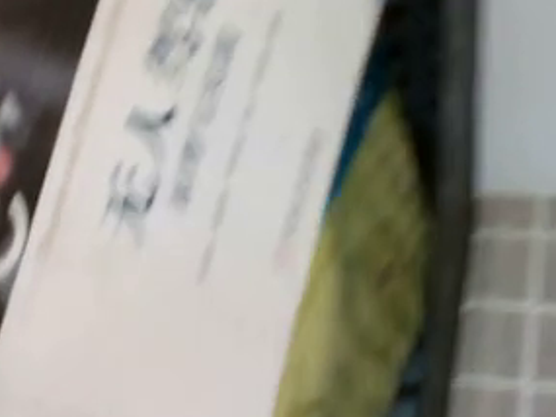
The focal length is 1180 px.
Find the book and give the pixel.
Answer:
(174,149)

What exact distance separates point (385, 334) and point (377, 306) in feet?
0.06

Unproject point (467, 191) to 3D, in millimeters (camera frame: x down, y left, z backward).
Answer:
(-8, -87, -543)

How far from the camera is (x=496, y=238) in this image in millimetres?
567

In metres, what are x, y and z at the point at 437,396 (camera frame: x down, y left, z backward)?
(0.080, -0.068, -0.499)

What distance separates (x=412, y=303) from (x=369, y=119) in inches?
4.20

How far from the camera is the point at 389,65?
0.47 meters

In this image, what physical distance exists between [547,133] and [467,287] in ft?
0.26

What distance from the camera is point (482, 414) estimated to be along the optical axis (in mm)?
508

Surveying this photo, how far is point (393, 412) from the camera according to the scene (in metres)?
0.50

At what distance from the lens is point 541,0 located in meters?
0.48

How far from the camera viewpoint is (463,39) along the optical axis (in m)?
0.46

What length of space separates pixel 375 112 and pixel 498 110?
0.351 feet

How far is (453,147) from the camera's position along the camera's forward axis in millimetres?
498

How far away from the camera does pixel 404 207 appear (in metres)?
0.49
